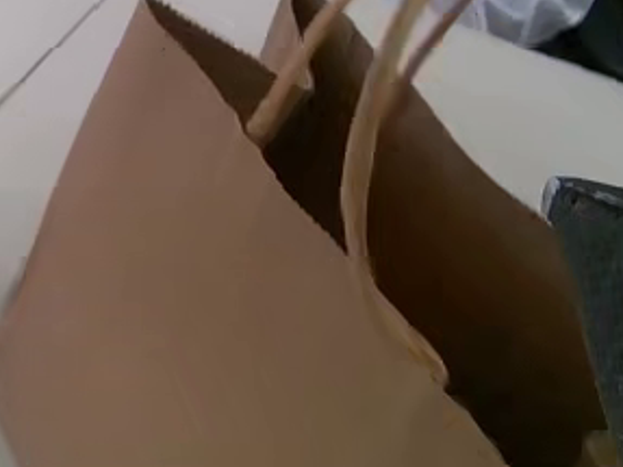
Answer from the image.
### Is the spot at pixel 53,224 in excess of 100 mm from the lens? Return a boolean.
True

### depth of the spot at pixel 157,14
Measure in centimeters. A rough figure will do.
22

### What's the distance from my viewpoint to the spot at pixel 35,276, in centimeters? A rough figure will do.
27

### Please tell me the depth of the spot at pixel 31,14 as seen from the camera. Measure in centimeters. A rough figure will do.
50

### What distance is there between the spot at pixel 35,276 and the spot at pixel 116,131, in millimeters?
68

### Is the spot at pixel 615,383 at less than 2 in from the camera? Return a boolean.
False

